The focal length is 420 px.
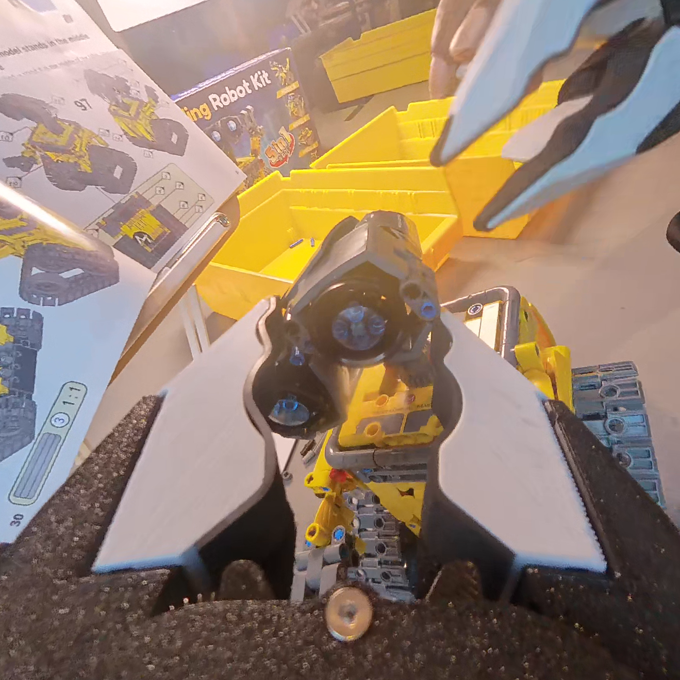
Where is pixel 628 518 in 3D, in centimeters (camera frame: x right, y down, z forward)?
(4.7, 2.9, 6.5)

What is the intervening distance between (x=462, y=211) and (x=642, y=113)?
1.127 ft

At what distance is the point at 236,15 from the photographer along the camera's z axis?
609 mm

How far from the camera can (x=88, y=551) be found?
64 mm

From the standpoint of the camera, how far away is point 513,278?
41.8cm

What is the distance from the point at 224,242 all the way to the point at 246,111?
0.371 meters

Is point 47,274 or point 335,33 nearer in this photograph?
point 47,274

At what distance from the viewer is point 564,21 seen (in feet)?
0.409

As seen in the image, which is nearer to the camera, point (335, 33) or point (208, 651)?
point (208, 651)

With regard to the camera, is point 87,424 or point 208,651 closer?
point 208,651

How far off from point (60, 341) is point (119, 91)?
233 millimetres

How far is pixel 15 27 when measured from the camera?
0.284 metres

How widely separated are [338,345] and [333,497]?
0.377ft

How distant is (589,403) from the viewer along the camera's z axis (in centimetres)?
17.4

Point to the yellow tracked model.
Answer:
[536, 380]

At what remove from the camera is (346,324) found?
4.86 inches

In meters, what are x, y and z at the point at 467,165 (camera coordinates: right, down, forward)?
(0.135, -0.181, 0.431)

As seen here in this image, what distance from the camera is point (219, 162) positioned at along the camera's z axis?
36.8 centimetres
